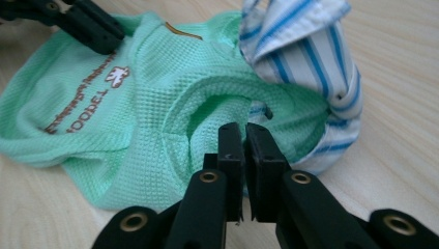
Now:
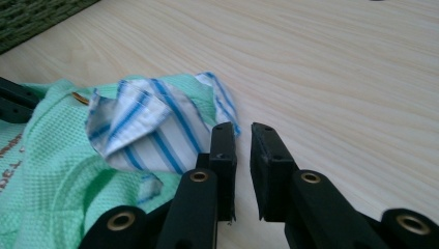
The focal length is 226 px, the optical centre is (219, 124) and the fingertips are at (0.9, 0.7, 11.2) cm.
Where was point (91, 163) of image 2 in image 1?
[203, 86]
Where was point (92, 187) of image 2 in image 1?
[198, 113]
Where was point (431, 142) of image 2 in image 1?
out of view
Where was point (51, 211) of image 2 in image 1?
[161, 131]
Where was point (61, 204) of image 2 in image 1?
[170, 127]
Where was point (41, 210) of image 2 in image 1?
[153, 128]
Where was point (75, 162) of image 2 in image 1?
[188, 82]
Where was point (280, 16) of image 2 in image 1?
out of view
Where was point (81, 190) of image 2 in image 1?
[189, 114]
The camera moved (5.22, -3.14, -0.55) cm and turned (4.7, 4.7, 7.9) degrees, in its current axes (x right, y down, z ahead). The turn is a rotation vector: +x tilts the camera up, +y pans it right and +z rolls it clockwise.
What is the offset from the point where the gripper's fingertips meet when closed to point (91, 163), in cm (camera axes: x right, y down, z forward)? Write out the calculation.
Match in image 1: (203, 86)
Lens distortion: small
With the camera's turn undone = (203, 86) rotated by (-4.7, -4.7, -7.9) degrees = (181, 108)
Parallax in x = 181 - 91 = 90 px
Pixels from centre = 181 - 219 = -38 px
Depth = (focal length · move right - pixels from centre · move ahead) / parallax = (226 · 5.22 - (-38) · (-0.55)) / 90 = (1179.72 - 20.9) / 90 = 1158.82 / 90 = 12.9 cm
Right of the camera = (x - centre x) · depth / focal length = (91 - 219) · 12.9 / 226 = -7.3 cm
Down from the camera = (y - centre y) · depth / focal length = (163 - 124) · 12.9 / 226 = 2.2 cm
From the fingertips = (right, down, depth) - fingertips = (-7.3, 2.2, 12.9) - (0.9, 0.7, 11.2) = (-8.2, 1.5, 1.7) cm
Is that point where the fingertips would close? no
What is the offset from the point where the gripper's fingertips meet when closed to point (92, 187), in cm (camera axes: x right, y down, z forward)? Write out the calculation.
Match in image 1: (198, 113)
Lens distortion: small
With the camera's turn undone = (198, 113) rotated by (-4.7, -4.7, -7.9) degrees = (179, 136)
Parallax in x = 179 - 92 = 87 px
Pixels from centre = 179 - 219 = -40 px
Depth = (focal length · move right - pixels from centre · move ahead) / parallax = (226 · 5.22 - (-40) · (-0.55)) / 87 = (1179.72 - 22) / 87 = 1157.72 / 87 = 13.3 cm
Right of the camera = (x - centre x) · depth / focal length = (92 - 219) · 13.3 / 226 = -7.5 cm
Down from the camera = (y - centre y) · depth / focal length = (187 - 124) · 13.3 / 226 = 3.7 cm
From the fingertips = (right, down, depth) - fingertips = (-7.5, 3.7, 13.3) - (0.9, 0.7, 11.2) = (-8.4, 3.0, 2.1) cm
Is that point where the fingertips would close? no
